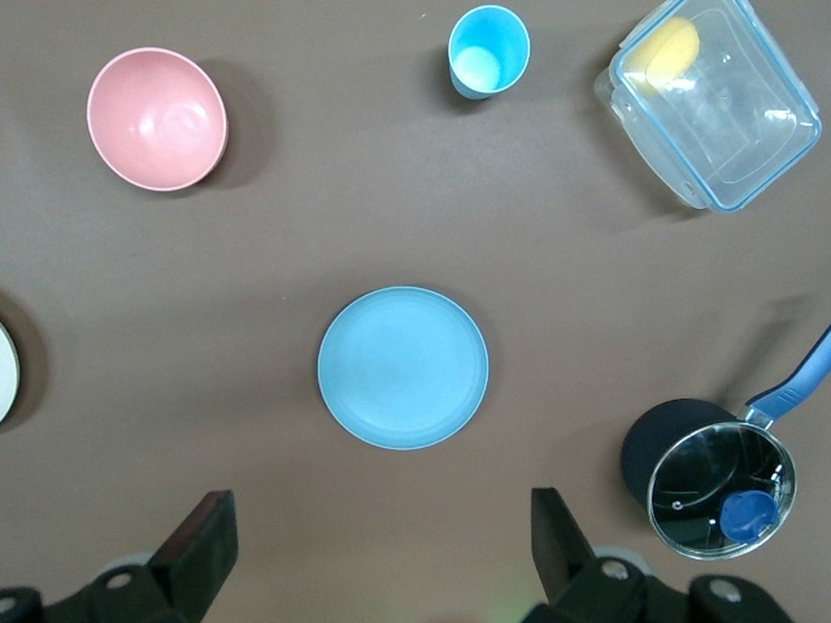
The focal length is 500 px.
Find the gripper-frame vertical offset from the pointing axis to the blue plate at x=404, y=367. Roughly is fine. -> 6 centimeters down
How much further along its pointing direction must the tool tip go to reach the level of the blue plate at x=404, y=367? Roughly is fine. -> 44 centimeters
